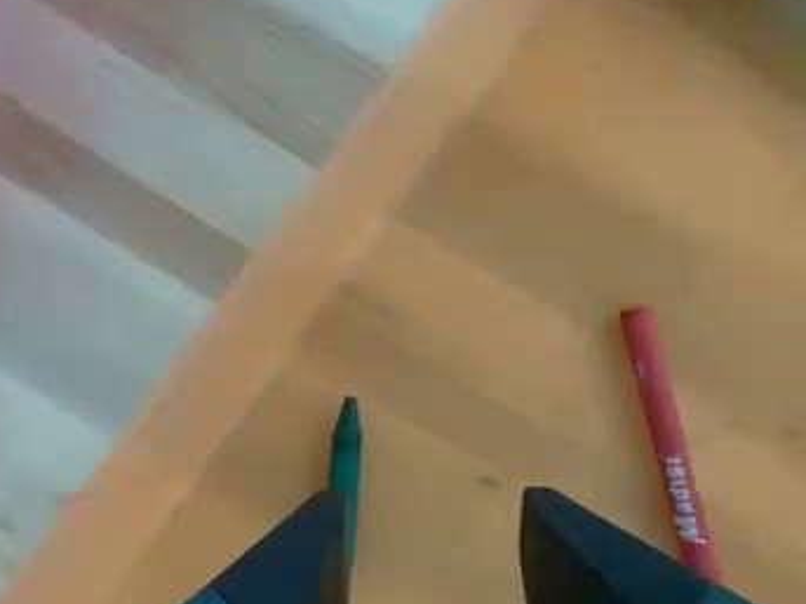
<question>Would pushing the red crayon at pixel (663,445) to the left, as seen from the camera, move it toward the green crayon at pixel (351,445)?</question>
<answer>yes</answer>
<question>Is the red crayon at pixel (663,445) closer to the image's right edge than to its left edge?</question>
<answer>yes</answer>
